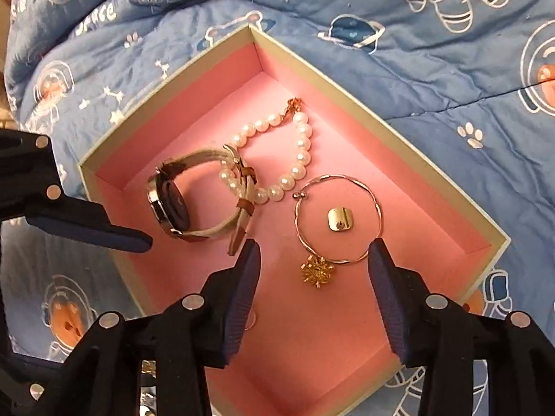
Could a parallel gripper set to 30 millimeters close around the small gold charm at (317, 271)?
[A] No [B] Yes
B
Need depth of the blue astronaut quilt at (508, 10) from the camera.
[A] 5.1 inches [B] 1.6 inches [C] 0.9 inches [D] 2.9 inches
A
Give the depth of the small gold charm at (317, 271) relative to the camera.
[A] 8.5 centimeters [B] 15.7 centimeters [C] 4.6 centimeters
B
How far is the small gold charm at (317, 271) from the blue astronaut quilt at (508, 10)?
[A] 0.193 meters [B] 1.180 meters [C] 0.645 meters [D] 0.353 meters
A
